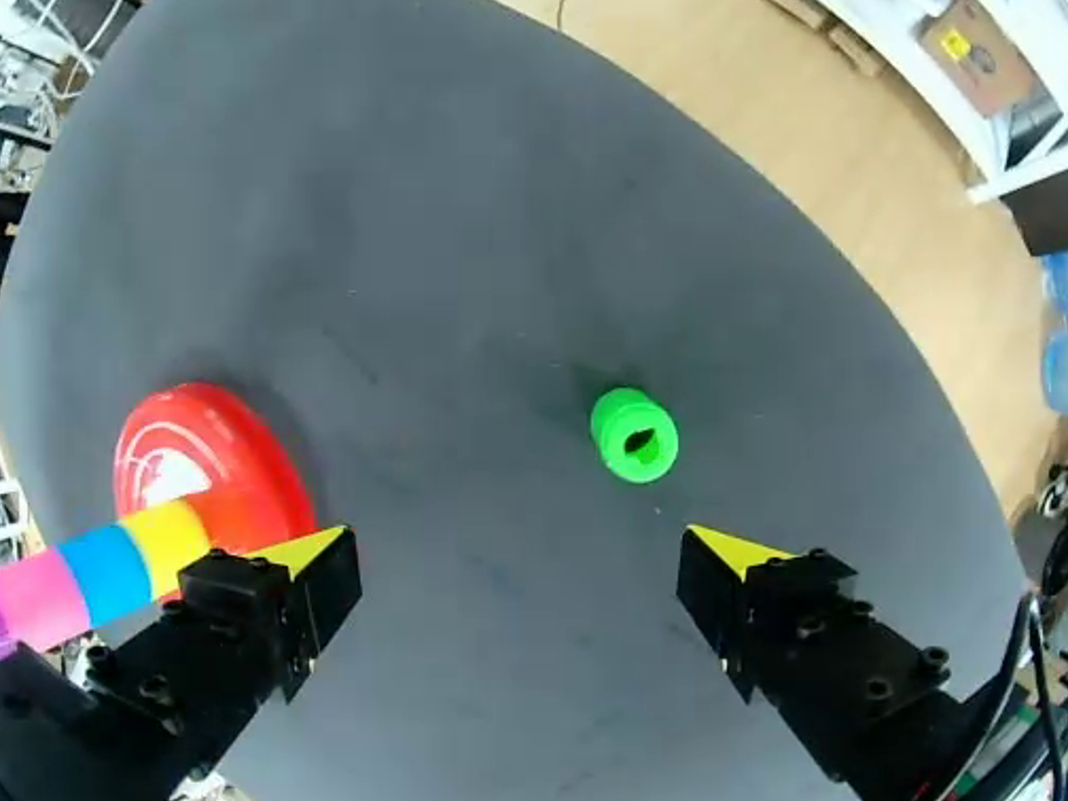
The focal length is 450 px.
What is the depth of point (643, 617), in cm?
18.5
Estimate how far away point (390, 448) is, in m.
0.194
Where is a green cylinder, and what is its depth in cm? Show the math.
Pixel: (632, 429)
Opposite edges: (604, 463), (660, 407)
Apparent size = sqrt((660 - 604)^2 + (463 - 407)^2) = 79 px
Real size: about 2.4 cm
Depth = focal length * real size / apparent size = 450 * 2.4 / 79 = 13.7 cm
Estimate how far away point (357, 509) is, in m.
0.198
